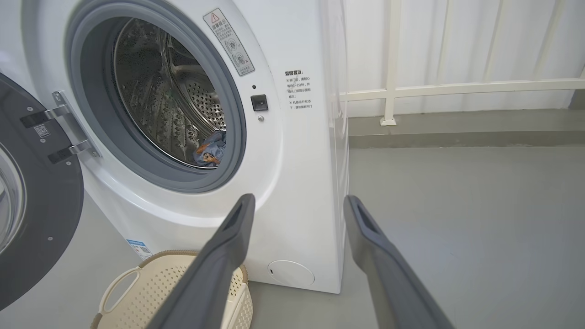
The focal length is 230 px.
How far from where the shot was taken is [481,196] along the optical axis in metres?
0.665

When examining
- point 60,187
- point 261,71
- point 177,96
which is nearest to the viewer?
point 261,71

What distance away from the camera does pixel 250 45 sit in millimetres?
268

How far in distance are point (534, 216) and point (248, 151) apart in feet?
2.507

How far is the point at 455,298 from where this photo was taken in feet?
1.449

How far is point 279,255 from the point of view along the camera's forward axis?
0.447 m

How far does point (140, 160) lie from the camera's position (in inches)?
17.69

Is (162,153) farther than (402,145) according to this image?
No

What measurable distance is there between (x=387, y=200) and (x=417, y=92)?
1.668 feet

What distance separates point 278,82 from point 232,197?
0.795 feet

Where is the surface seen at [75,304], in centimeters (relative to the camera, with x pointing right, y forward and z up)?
(-60.4, 57.2, -39.0)

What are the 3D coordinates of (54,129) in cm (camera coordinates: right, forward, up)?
(-43.3, 37.9, 6.3)

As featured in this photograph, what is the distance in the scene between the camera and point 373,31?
34.86 inches

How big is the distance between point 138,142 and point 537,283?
89.0 cm

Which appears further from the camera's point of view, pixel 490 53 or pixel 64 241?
pixel 490 53

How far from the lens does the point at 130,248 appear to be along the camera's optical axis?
0.731 m

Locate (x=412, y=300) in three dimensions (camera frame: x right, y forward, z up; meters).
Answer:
(0.030, 0.054, -0.034)

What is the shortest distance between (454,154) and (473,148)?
90 millimetres

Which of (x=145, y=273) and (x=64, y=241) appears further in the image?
(x=145, y=273)

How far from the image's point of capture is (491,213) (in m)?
0.606

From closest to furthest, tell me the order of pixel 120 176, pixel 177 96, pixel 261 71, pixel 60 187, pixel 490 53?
pixel 261 71, pixel 60 187, pixel 120 176, pixel 177 96, pixel 490 53

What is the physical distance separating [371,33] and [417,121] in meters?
0.428

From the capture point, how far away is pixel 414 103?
1018 mm
